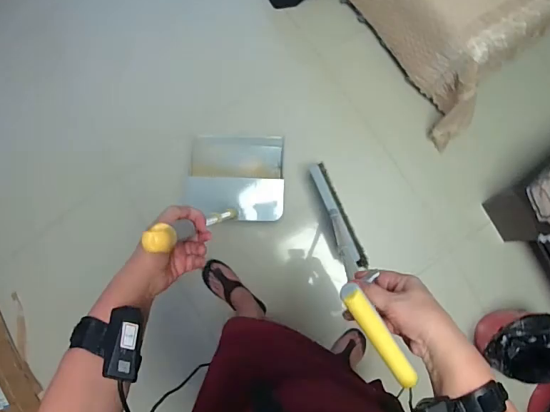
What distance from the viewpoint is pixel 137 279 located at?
17.96 inches

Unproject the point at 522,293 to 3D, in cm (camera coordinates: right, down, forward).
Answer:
(78.4, 27.9, 122.1)

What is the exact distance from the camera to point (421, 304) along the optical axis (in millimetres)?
419

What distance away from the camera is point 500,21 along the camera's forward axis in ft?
3.247

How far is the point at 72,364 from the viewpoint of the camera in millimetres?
364

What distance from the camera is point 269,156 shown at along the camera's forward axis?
3.940 feet

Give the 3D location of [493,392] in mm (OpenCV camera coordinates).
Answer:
(208, 179, 357)

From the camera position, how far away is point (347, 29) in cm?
138.0

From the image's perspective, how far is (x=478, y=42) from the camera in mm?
1013

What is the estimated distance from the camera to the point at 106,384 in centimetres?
36.0

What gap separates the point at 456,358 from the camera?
0.381 metres
